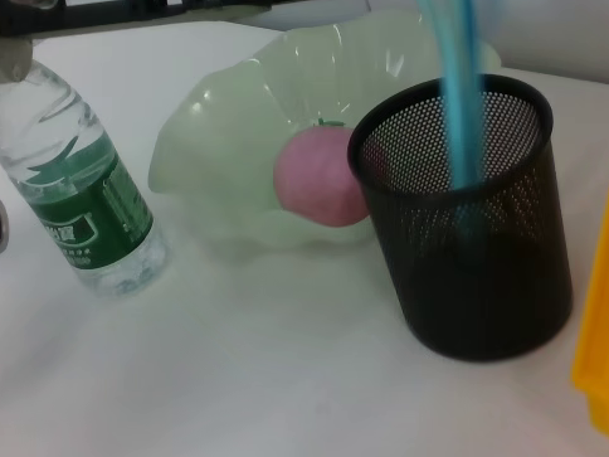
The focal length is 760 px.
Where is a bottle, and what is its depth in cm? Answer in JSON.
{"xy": [53, 146], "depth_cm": 41.1}
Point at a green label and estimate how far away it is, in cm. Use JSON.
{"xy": [97, 225], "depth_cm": 43.6}
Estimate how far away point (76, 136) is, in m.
0.416
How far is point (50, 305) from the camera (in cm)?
49.1
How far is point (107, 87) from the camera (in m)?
0.726
